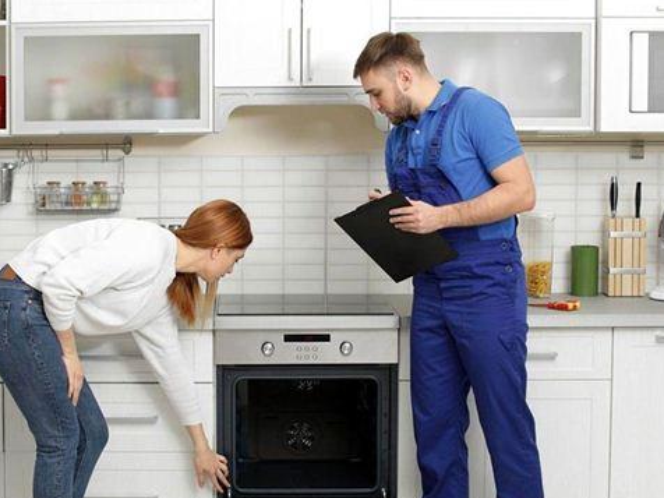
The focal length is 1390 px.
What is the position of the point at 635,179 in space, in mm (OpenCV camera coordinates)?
(995, -229, 4542)

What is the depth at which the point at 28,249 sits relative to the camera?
11.6ft

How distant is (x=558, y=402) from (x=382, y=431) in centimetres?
51

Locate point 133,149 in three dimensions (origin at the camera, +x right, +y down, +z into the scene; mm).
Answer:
(-640, -319, 4484)

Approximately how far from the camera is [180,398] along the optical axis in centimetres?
377

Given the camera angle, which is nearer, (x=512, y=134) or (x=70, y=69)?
(x=512, y=134)

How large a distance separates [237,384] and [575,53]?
1406 mm

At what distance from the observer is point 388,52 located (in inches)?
141

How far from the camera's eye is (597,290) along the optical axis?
4.48 metres

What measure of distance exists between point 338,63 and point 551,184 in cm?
87

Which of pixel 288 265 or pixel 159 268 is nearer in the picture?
pixel 159 268

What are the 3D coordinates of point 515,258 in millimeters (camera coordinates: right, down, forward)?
(480, 26, 3626)

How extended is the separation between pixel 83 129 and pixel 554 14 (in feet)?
4.75

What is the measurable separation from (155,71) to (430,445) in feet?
4.57

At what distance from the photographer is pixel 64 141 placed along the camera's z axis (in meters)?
4.48

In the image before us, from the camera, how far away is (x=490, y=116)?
139 inches

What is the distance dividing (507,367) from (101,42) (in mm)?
1586

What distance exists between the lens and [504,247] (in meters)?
3.59

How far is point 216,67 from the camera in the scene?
4.13 m

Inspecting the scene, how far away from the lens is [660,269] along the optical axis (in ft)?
14.9

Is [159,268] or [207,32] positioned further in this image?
[207,32]
